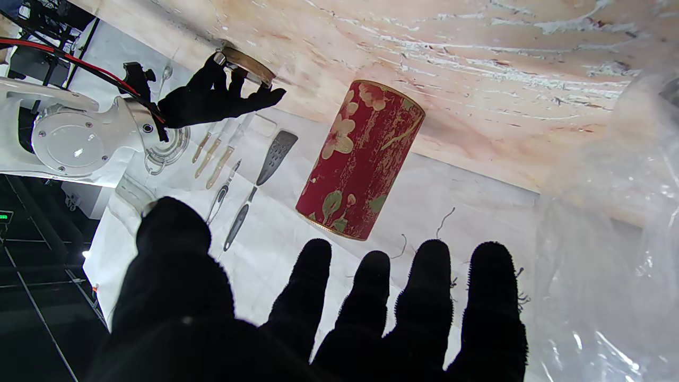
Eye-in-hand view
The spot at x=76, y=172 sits 14.1 inches from the camera.
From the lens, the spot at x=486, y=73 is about 8.2 inches away.
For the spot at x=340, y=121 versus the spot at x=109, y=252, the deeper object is the spot at x=109, y=252.
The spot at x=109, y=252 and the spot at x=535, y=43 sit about 54.2 inches from each other.
